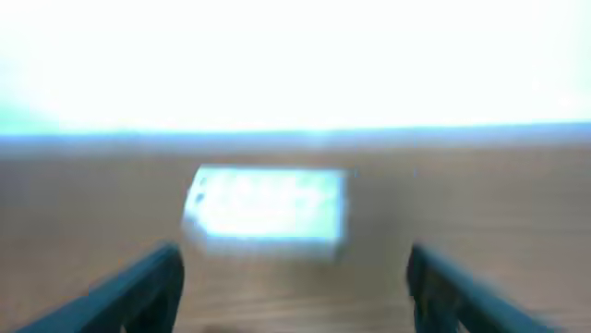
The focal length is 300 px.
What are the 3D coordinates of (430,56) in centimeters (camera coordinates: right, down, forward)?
(16.8, -14.0, 37.2)

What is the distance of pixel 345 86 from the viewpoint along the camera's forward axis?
1.373 feet

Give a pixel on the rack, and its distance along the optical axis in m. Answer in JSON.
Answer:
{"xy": [268, 208], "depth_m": 0.348}

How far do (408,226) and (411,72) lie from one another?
8.01 inches

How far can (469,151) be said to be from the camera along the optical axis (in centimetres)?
46.9

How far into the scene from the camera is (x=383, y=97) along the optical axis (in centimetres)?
42.9

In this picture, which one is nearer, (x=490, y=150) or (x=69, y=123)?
(x=490, y=150)

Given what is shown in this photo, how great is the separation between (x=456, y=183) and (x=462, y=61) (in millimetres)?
170

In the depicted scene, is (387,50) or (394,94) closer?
(387,50)

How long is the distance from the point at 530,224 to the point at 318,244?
0.910 feet

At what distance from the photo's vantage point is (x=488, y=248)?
37.6 centimetres

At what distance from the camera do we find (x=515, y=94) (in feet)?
1.325

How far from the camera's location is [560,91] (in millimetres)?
394

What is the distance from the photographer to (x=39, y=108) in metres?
0.504

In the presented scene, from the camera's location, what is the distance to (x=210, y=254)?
1.370 ft

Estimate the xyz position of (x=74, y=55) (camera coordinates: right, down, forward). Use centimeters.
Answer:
(-30.6, -15.9, 41.3)

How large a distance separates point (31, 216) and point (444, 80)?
0.677m

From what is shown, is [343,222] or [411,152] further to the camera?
[411,152]
